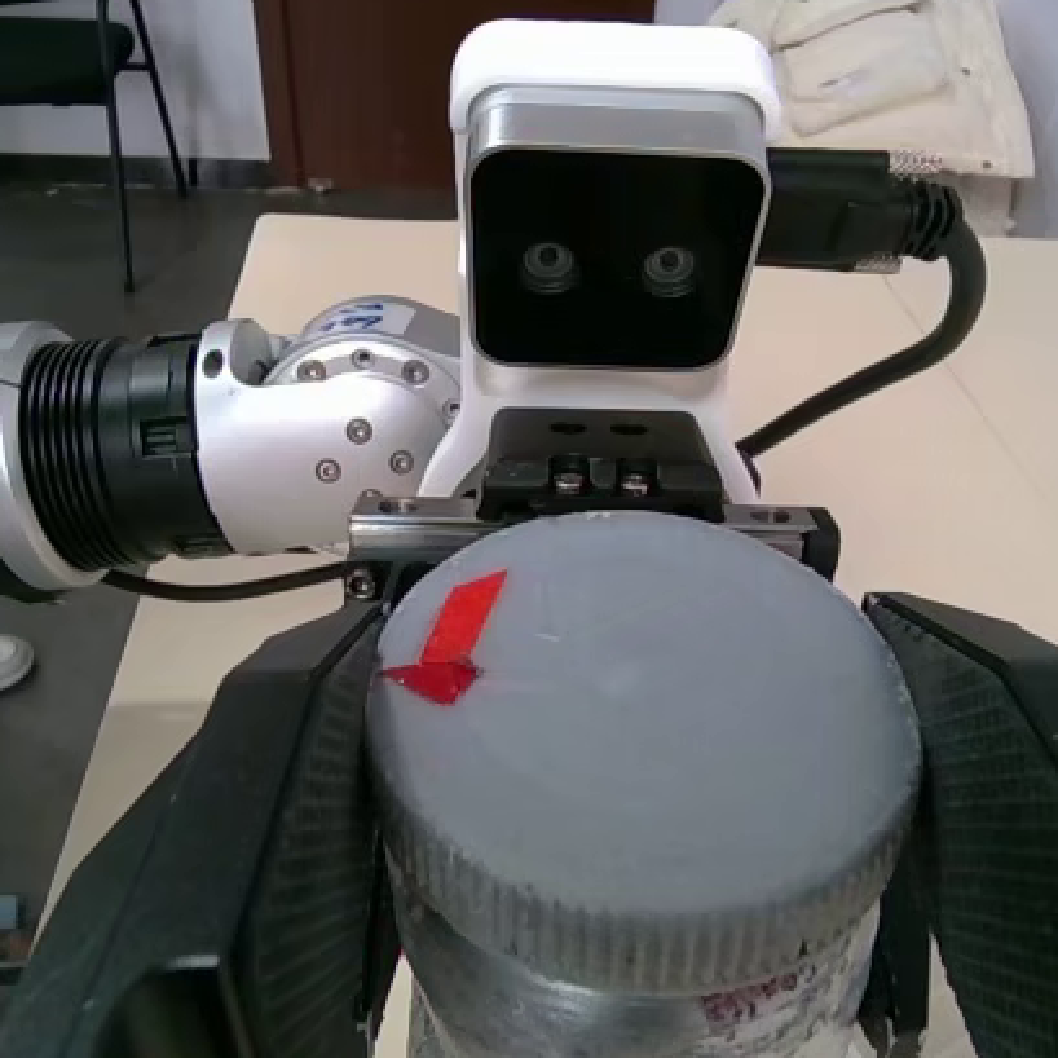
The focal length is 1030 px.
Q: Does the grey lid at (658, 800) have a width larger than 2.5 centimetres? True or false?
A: true
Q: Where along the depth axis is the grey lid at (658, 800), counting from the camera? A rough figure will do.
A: approximately 8 centimetres
